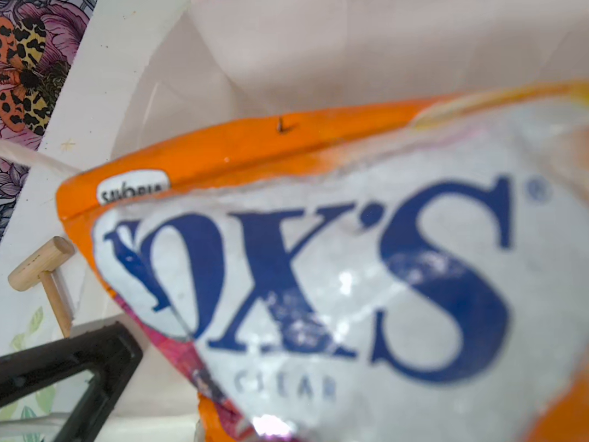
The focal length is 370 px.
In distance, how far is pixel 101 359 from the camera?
0.122 m

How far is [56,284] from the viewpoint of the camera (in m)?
0.446

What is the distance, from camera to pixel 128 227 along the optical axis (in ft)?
0.242

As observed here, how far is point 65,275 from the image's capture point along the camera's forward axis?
44.6cm

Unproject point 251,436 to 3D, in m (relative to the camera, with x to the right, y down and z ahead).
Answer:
(-0.008, 0.037, 0.065)

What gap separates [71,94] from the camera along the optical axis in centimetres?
53.2

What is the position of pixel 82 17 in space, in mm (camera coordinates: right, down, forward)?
(-343, -307, 619)

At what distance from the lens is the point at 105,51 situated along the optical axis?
53.9 centimetres

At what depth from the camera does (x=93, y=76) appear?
0.531 meters

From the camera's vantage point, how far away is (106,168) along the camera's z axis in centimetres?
8.3

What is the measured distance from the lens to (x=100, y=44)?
54.5 centimetres
